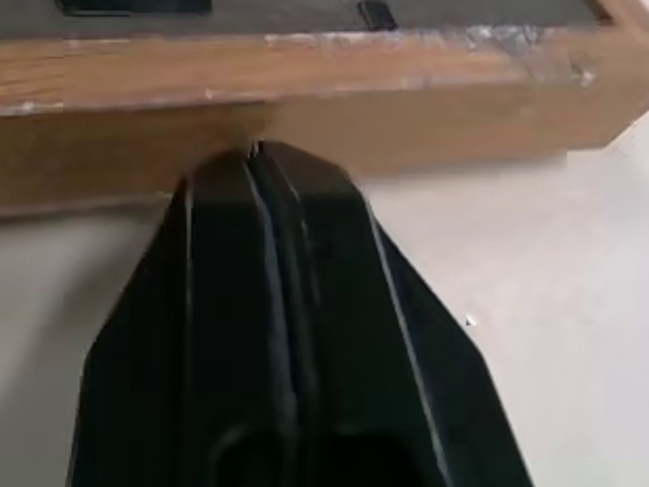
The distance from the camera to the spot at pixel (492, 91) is 118mm.
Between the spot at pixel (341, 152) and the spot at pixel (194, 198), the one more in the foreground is the spot at pixel (194, 198).
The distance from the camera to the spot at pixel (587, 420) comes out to 127mm.
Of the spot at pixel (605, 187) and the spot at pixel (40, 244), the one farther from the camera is the spot at pixel (605, 187).
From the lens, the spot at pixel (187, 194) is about 80mm away.
